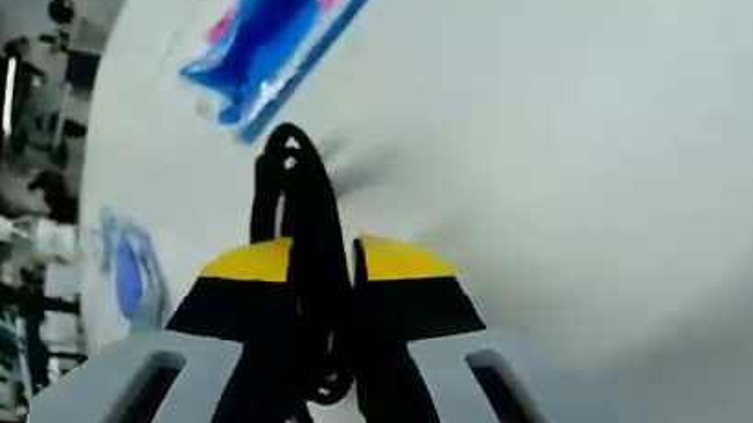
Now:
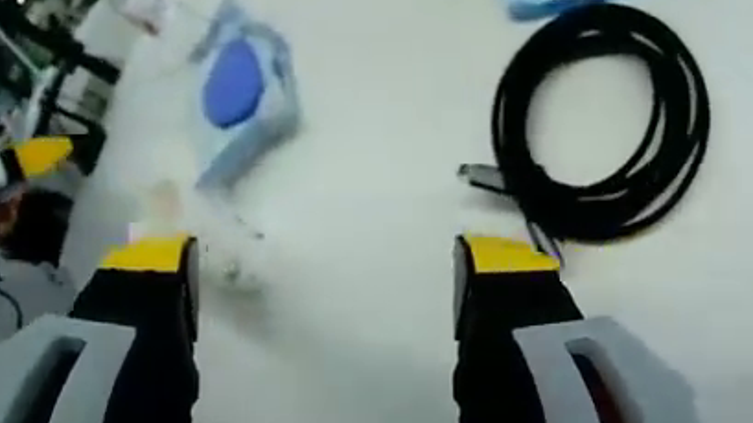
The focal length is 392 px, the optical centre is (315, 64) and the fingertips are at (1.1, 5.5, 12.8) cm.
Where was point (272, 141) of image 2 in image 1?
[157, 317]
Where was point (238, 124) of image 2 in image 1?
[137, 312]
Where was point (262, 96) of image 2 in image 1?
[142, 286]
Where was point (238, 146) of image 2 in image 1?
[135, 330]
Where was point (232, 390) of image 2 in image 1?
out of view
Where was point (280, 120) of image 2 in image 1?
[156, 299]
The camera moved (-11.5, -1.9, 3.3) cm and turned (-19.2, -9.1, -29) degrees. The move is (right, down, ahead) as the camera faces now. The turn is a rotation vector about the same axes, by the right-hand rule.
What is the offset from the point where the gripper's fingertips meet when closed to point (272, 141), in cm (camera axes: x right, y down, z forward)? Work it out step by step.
Match in image 1: (157, 317)
Lens distortion: too large to triangulate
Estimated depth ≈ 29.8 cm
Right of the camera = (x - centre x) × depth / focal length = (272 - 315) × 29.8 / 392 = -3.3 cm
Down from the camera = (y - centre y) × depth / focal length = (141 - 64) × 29.8 / 392 = 5.9 cm
Offset = (right, down, depth) - fingertips = (-3.3, 5.9, 29.8) - (1.1, 5.5, 12.8) = (-4.4, 0.4, 17.0) cm
Between the fingers? no
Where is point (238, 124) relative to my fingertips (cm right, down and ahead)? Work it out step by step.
Match in image 1: (137, 312)
Lens distortion: too large to triangulate
Estimated depth ≈ 33.4 cm
Right of the camera ≈ -6.7 cm
Down from the camera ≈ 5.2 cm
Offset = (right, down, depth) - fingertips = (-6.7, 5.2, 33.4) - (1.1, 5.5, 12.8) = (-7.8, -0.3, 20.6) cm
Between the fingers? no
